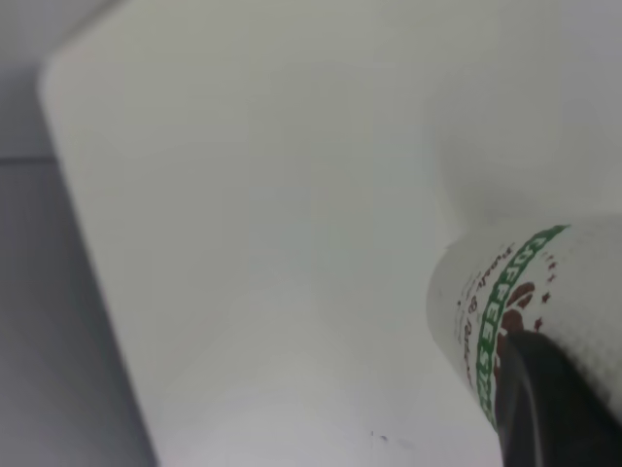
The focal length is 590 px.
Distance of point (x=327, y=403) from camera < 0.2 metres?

No.

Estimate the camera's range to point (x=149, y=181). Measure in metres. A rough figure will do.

About 0.48 metres.

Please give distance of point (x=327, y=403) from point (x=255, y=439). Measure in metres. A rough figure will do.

About 0.08 metres.

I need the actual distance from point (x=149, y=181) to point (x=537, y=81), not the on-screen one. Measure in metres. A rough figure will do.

About 0.30 metres.

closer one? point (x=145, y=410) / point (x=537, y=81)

Point (x=537, y=81).

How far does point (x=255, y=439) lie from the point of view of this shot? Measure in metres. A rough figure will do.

About 0.46 metres.

